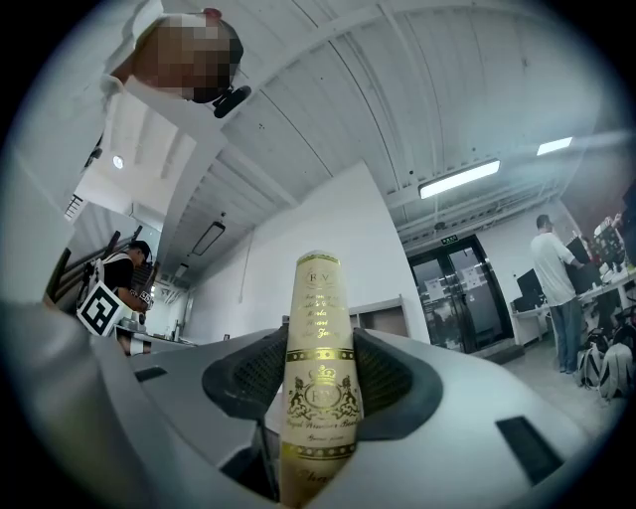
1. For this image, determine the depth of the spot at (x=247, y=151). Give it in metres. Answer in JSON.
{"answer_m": 1.4}
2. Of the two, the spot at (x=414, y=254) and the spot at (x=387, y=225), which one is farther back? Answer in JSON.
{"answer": "spot at (x=414, y=254)"}
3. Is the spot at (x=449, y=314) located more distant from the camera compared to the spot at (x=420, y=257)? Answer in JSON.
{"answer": false}
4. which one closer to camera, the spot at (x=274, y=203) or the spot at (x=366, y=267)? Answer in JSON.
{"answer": "spot at (x=366, y=267)"}
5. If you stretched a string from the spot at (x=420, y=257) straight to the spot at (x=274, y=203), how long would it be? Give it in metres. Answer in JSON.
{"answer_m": 3.5}
